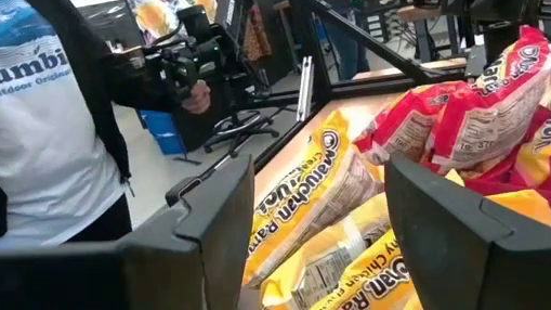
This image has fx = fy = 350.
In this image, is the yellow packets at 324,212 less than 20 cm from the tips of the fingers? Return a boolean.
true
